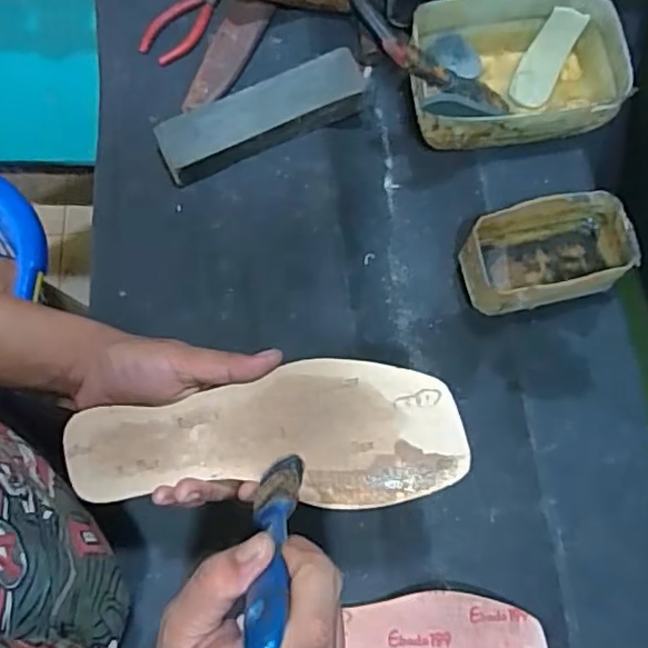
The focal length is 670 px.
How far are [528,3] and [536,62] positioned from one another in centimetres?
5.1

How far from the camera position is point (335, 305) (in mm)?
595

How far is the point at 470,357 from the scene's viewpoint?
595mm

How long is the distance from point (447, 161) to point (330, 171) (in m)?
0.117

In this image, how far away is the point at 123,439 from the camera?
42.3 cm

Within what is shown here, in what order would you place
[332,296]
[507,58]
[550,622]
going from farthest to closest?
[507,58]
[332,296]
[550,622]

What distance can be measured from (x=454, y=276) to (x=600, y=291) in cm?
12.5

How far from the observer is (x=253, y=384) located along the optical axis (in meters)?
0.415

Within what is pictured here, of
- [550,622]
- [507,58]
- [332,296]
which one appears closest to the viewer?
[550,622]

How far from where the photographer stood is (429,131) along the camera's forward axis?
584 mm

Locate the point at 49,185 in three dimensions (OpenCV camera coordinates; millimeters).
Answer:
(-540, -273, 1314)

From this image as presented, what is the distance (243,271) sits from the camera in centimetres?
60.3

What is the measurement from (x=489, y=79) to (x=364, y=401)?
400mm

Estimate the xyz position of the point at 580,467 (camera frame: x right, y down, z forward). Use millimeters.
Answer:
(204, 114, 541)

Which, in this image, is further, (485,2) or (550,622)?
(485,2)

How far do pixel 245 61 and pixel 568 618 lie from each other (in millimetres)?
565

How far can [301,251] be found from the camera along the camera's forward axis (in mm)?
603

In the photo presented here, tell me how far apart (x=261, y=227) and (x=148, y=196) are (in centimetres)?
11.2

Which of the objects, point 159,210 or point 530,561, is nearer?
point 530,561

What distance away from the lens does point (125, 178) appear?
2.066 ft

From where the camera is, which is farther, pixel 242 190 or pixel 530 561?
pixel 242 190

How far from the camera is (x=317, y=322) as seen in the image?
59.4 cm

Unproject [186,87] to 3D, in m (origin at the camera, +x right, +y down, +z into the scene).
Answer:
(-0.134, -0.230, 0.652)
